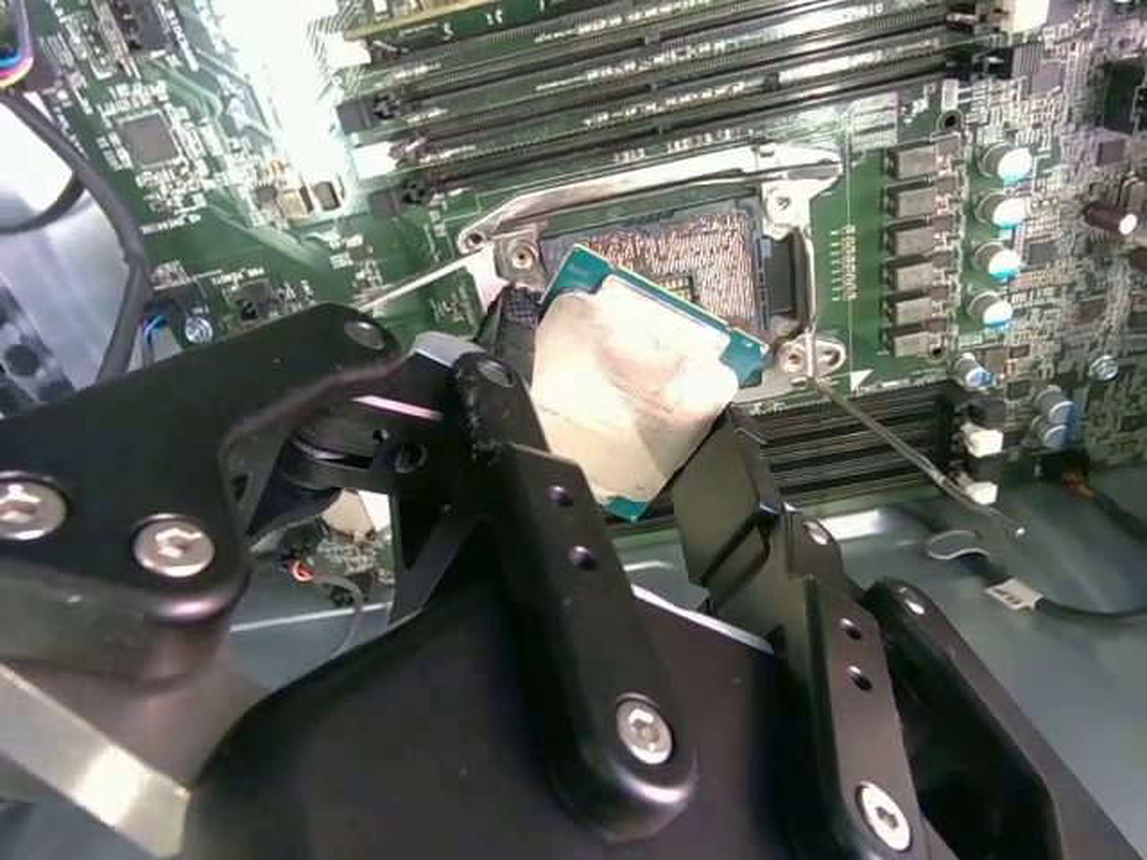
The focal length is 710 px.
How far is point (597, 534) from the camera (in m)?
0.083
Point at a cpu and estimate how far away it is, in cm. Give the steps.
Location: (631, 391)
Edge pixels: (537, 341), (701, 436)
Size in the image = √((701 - 537)² + (436 - 341)²) = 190 px
Physical size ≈ 4.0 cm
Depth = focal length × physical size / size in the image = 710 × 4.0 / 190 = 14.9 cm
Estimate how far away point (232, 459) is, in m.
0.075
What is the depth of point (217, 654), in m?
0.063
